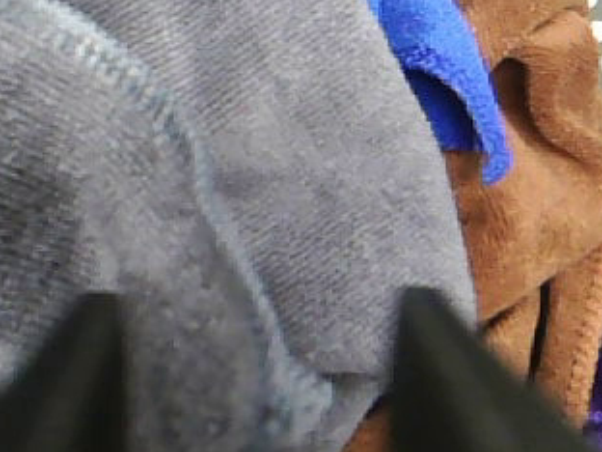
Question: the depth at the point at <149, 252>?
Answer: That's 13.0 centimeters.

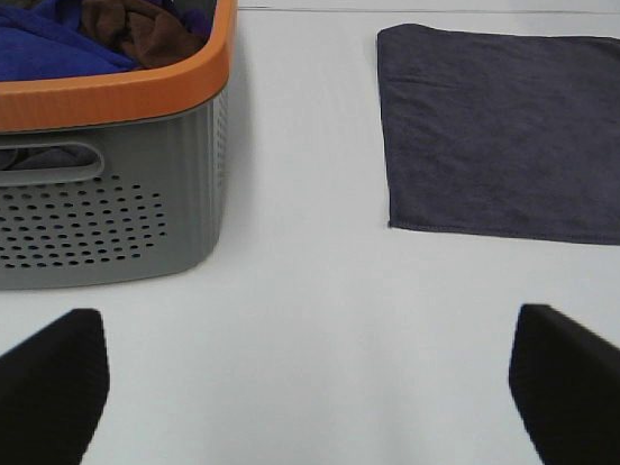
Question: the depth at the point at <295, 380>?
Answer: That's 38.5 centimeters.

